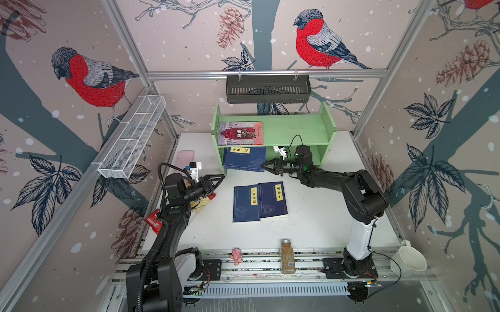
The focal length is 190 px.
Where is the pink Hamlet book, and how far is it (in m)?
(230, 133), 0.841 m
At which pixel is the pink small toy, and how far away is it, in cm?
(236, 255), 75.9 cm
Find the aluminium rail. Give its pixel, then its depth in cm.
(252, 267), 76.3 cm
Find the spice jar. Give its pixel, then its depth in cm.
(287, 258), 72.7 cm
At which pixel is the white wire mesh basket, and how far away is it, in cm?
(118, 162), 70.6 cm
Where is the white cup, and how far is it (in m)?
(405, 263), 0.661 m
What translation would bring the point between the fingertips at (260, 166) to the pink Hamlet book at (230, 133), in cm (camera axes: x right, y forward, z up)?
-13.6, -2.1, 14.9
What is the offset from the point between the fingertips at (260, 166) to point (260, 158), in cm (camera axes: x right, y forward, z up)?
-0.3, 1.6, 3.5
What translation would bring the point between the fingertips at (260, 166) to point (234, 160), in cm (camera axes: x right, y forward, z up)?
-12.2, 1.9, 2.5
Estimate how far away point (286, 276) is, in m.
0.732
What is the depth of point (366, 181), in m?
0.546
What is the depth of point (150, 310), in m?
0.394
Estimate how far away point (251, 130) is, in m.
0.851
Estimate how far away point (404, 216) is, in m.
0.871
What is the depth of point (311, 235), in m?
0.839
